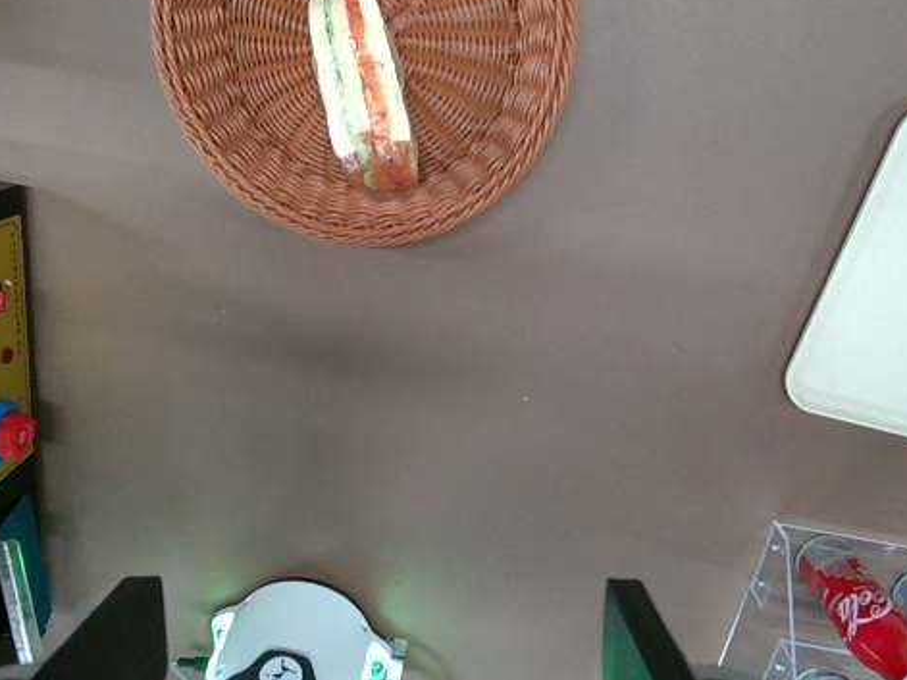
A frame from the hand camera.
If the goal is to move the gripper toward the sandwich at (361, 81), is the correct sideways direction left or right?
left

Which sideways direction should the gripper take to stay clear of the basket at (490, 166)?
left

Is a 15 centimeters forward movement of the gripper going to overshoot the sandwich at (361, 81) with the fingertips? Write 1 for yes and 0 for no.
0

